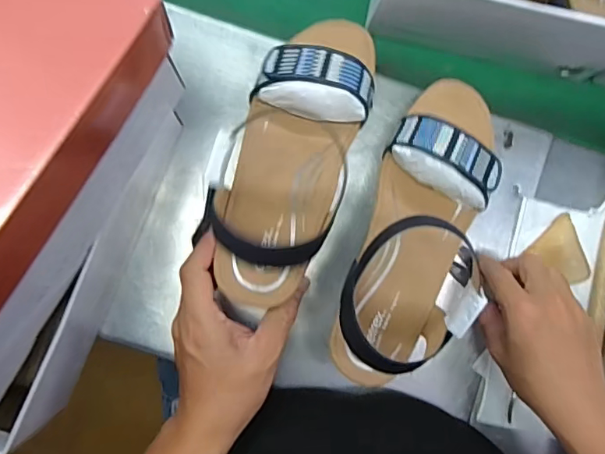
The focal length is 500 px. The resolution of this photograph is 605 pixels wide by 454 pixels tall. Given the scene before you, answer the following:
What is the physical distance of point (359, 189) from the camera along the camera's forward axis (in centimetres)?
44.9

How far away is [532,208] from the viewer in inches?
17.75

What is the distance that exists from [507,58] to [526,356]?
267 mm

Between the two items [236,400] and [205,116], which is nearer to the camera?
[236,400]

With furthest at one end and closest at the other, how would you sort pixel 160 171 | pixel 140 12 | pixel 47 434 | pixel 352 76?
pixel 47 434 > pixel 160 171 > pixel 352 76 > pixel 140 12

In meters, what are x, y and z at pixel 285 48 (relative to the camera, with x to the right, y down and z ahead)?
(-0.013, -0.137, 0.387)

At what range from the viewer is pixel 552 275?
1.314ft

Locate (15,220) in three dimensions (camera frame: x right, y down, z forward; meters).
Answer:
(-0.122, -0.003, 0.212)

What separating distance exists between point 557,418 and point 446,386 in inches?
4.19

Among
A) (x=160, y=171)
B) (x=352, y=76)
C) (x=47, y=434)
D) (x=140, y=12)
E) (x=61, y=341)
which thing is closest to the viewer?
(x=140, y=12)

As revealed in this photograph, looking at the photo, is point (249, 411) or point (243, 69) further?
point (243, 69)

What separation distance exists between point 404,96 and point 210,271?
24.8 cm

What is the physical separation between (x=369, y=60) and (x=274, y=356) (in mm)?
249

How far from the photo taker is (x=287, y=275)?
1.097 ft

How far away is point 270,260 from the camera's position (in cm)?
30.8

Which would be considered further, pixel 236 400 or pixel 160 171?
pixel 160 171

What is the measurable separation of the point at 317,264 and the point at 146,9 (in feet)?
0.880

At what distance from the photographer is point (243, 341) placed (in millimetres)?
337

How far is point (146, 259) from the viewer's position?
0.436 metres

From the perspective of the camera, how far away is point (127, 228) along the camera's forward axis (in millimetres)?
427

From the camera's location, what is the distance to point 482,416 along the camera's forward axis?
17.46 inches

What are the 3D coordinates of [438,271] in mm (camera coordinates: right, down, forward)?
(105, 34, 387)
